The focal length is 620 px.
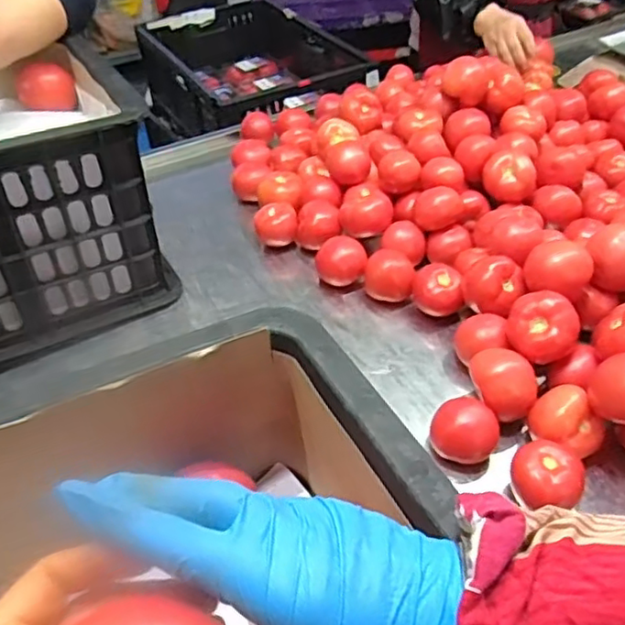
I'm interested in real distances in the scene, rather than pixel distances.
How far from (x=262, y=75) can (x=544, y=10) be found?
747 millimetres

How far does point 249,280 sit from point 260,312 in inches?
17.13

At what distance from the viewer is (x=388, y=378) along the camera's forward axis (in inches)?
28.20

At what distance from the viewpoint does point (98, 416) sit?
1.312ft

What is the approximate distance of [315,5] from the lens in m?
2.037

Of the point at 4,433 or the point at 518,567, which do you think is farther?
the point at 4,433

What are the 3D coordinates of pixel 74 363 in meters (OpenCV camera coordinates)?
(-0.290, 0.062, 0.788)

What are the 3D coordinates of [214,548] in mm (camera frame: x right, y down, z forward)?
(-37, 91, 245)

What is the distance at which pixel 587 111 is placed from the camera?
1022 millimetres

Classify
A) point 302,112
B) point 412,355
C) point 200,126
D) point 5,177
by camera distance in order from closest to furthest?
point 5,177 → point 412,355 → point 302,112 → point 200,126

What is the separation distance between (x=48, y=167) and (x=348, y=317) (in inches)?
14.86

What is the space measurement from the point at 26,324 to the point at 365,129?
0.596 metres

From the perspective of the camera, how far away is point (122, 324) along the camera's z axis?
32.36 inches

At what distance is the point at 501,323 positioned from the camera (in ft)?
2.245

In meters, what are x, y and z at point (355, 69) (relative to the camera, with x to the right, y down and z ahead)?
(0.095, -0.533, 1.359)

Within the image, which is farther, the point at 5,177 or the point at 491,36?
the point at 491,36

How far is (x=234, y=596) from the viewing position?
0.781 ft

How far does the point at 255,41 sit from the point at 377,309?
1.227 metres

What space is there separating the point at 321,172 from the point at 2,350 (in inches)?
19.41

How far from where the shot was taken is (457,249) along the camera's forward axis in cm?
80.9

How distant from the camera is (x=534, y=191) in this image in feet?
2.830

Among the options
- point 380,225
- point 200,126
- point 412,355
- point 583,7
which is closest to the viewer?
point 412,355

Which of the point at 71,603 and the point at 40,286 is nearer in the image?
the point at 71,603
